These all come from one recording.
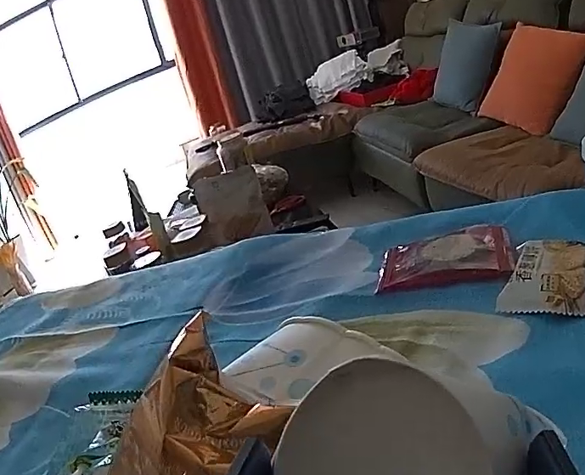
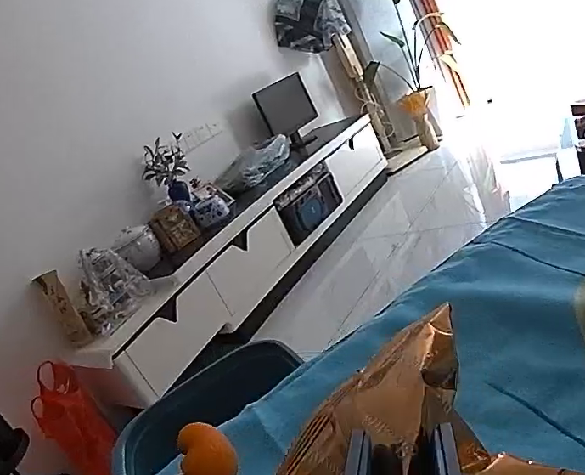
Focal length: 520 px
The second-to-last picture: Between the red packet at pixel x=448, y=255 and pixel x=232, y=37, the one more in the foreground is the red packet at pixel x=448, y=255.
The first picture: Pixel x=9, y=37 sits 11.1 feet from the camera.
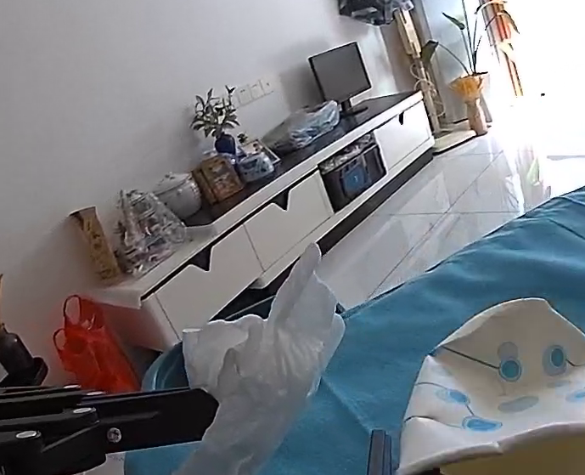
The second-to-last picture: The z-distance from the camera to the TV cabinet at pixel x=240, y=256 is 6.7 feet.
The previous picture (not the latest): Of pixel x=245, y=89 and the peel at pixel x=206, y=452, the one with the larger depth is pixel x=245, y=89.
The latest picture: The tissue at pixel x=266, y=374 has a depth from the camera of 0.6 feet.
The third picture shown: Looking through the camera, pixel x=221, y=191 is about 6.7 feet away.
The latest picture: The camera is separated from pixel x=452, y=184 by 8.2 feet.
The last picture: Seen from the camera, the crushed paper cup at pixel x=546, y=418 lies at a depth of 0.3 feet.
